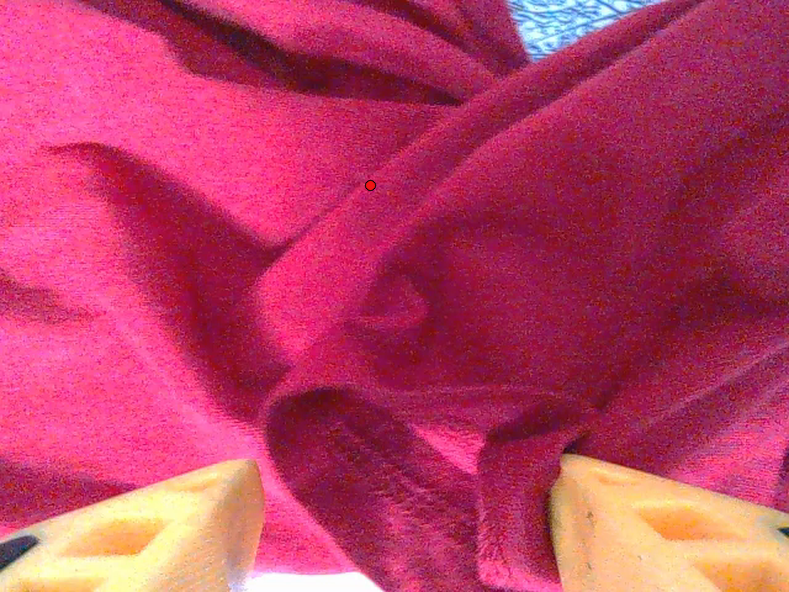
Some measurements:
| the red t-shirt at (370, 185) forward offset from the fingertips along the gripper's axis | 6.1 cm |
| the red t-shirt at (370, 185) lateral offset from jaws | left: 0.8 cm |
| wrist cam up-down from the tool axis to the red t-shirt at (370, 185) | up: 4.4 cm |
